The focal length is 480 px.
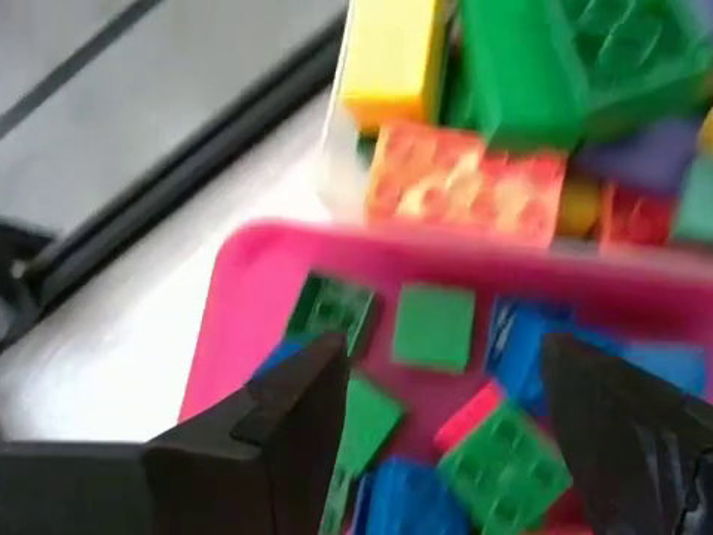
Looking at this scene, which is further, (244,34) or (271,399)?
(244,34)

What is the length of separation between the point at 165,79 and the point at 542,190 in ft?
4.888

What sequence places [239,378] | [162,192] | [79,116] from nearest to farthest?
1. [239,378]
2. [162,192]
3. [79,116]

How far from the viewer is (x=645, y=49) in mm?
124

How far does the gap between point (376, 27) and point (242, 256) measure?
97 mm

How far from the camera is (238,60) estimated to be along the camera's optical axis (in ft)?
4.449

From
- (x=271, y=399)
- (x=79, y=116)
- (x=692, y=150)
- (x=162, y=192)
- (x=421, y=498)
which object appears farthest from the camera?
(x=79, y=116)

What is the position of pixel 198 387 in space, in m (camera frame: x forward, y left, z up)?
(0.173, 0.056, -0.042)

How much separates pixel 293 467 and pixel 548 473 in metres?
0.109

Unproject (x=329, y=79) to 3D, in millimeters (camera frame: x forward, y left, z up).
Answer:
(251, 14, 97)

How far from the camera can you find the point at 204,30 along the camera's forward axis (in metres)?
1.411

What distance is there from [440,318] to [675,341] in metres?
0.088

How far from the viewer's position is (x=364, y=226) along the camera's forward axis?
0.167m

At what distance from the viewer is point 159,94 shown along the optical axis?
1408 millimetres

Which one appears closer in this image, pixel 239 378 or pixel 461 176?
pixel 461 176

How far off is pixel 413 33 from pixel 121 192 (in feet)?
0.578

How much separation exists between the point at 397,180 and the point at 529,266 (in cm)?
5.4

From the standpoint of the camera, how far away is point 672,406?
65 mm

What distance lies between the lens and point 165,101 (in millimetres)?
1397

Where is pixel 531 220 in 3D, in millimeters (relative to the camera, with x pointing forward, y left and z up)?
(153, -57, 15)

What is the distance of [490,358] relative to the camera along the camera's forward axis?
18.1cm

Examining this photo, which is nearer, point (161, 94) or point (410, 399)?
point (410, 399)

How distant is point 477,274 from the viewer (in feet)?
0.579
